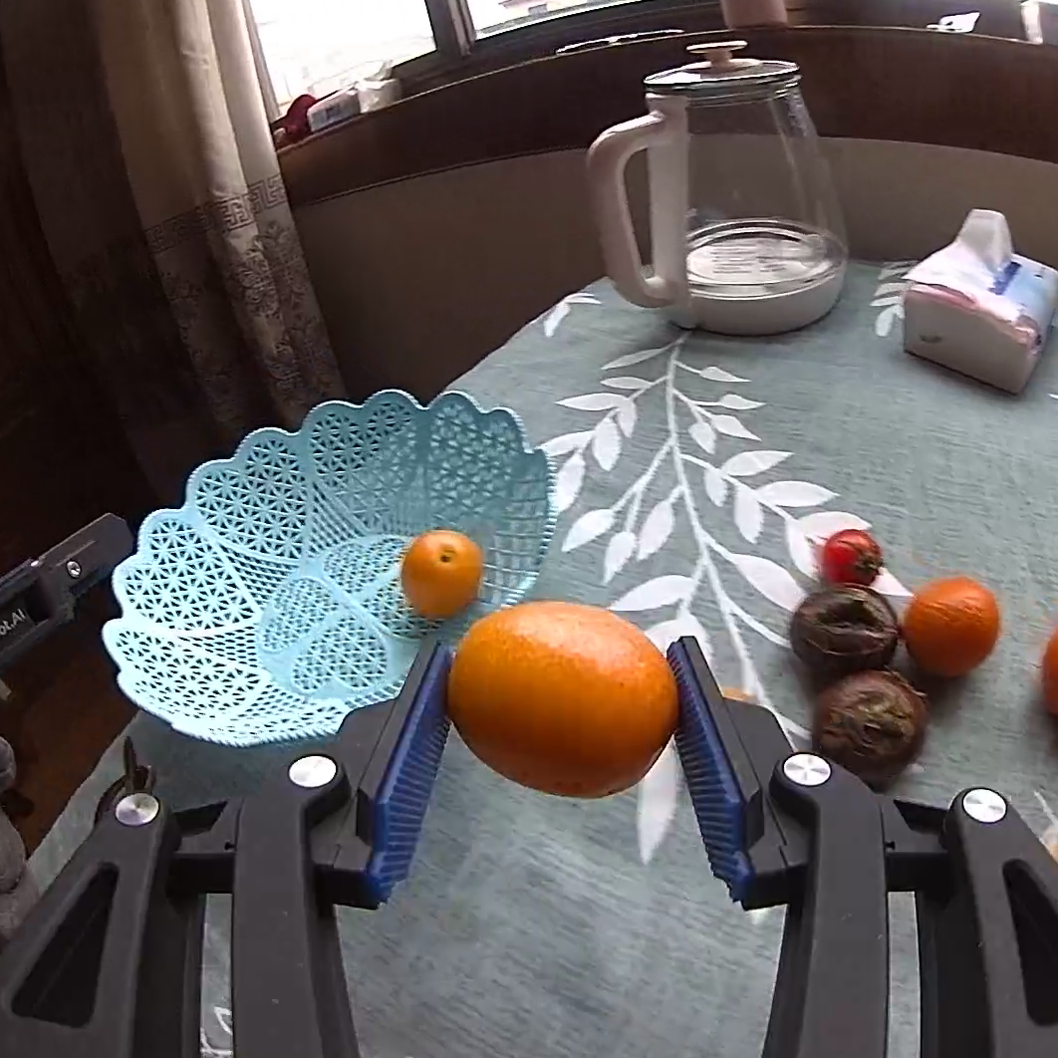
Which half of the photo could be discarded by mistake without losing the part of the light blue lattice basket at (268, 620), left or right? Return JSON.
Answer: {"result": "right"}
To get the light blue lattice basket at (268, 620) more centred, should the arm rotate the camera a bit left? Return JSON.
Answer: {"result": "yes"}
